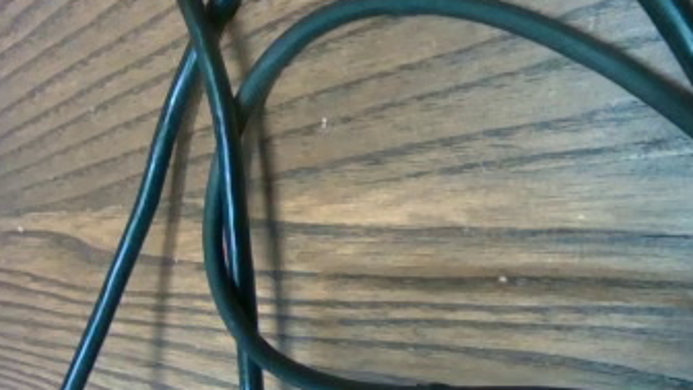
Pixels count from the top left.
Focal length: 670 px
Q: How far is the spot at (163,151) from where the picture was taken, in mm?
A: Depth: 163 mm.
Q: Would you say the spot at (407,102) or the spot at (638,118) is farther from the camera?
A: The more distant is the spot at (407,102).
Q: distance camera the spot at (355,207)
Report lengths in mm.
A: The camera is 132 mm from the spot at (355,207).
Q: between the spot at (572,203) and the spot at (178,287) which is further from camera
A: The spot at (178,287), by depth.
